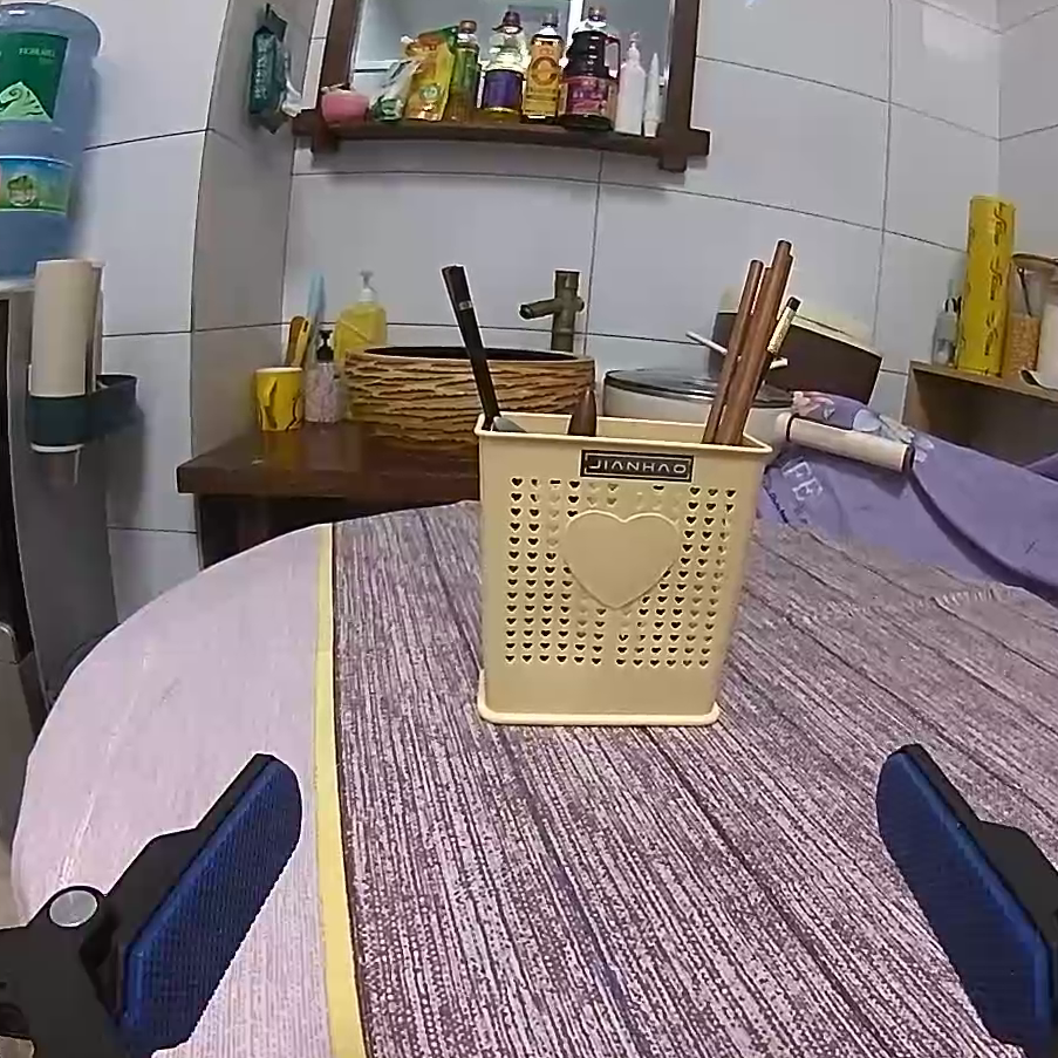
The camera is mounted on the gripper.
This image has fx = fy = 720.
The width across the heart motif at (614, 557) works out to 5 centimetres.
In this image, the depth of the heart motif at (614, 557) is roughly 35 centimetres.
